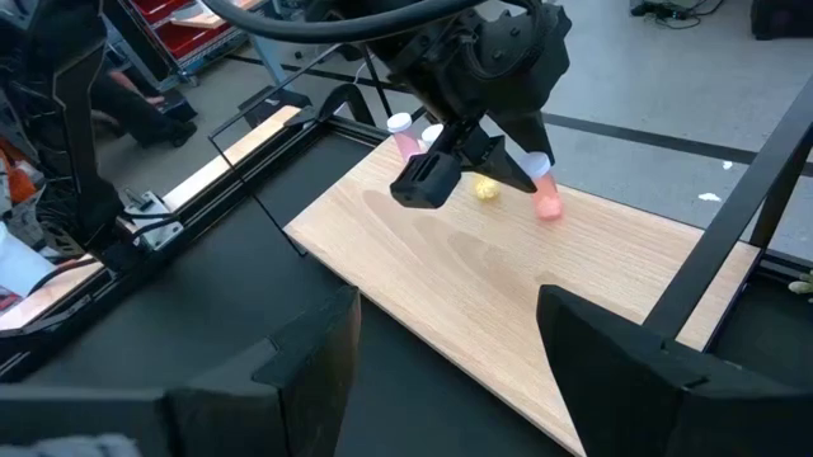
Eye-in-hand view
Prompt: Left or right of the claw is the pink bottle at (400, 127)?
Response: Left

